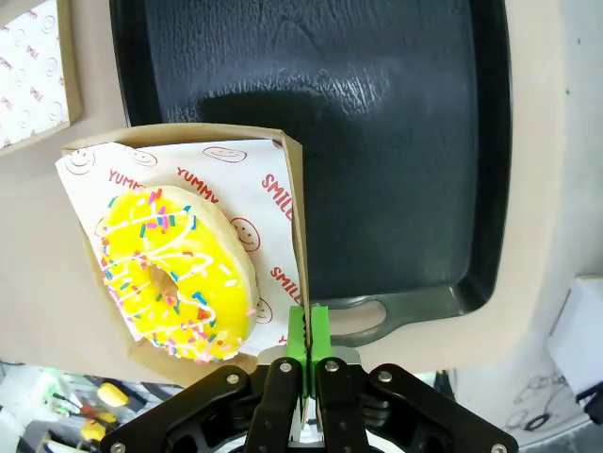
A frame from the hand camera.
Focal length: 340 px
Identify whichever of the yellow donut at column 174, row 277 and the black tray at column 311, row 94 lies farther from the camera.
The black tray.
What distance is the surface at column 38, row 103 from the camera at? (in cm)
The surface at column 38, row 103 sits about 23.2 centimetres away.
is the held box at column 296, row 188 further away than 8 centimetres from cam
Yes.
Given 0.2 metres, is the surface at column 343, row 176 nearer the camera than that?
No.
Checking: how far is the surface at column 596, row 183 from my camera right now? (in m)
Looks like 1.081 metres.
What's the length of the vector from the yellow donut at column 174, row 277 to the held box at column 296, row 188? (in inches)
Approximately 2.6 inches.
